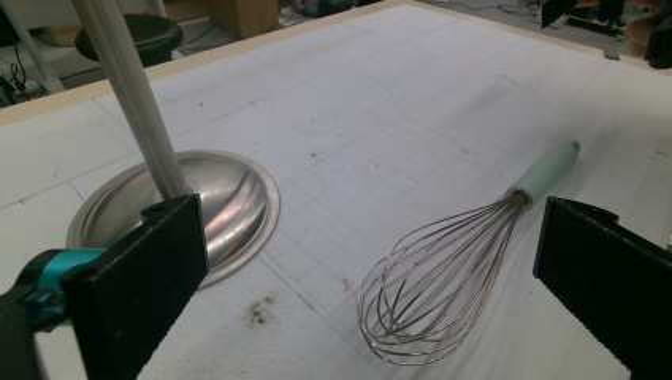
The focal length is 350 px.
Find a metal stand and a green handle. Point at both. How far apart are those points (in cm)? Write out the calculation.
Metal stand: pixel (233, 184), depth ≈ 27.6 cm
Green handle: pixel (557, 162), depth ≈ 29.0 cm
Offset across the image ≈ 27.0 cm
Depth offset = 29.0 - 27.6 = 1.4 cm
Distance = √(offset across the image² + depth offset²) = √(27.0² + 1.4²) = 27.0 cm
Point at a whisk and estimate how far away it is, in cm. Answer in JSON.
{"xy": [425, 288], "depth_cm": 22.0}
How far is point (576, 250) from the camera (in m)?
0.076
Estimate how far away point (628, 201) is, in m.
0.289
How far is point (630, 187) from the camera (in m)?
0.303
